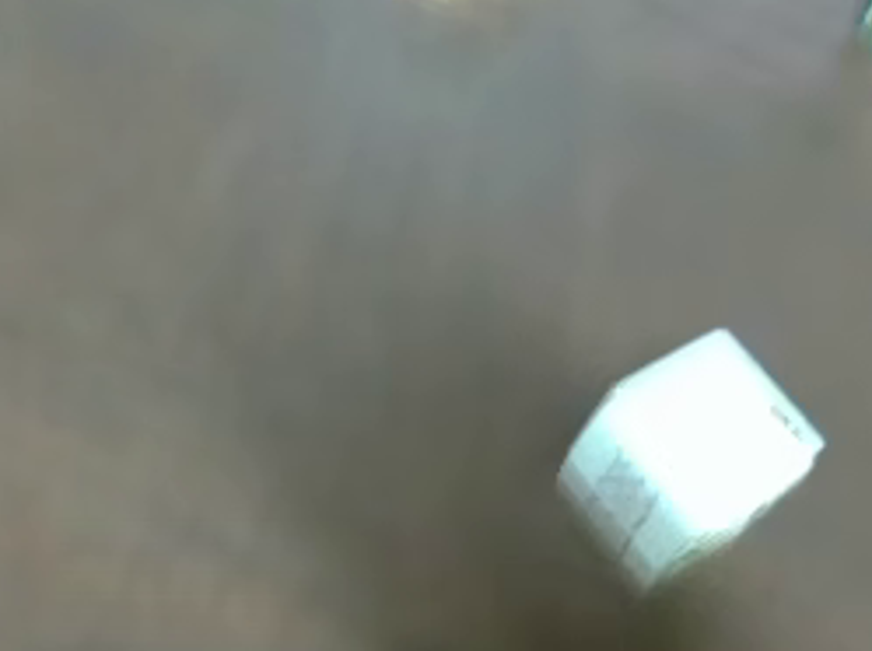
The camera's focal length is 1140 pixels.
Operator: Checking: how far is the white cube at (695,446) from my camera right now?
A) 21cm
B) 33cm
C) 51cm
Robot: A
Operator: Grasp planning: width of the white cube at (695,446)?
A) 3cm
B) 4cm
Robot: B
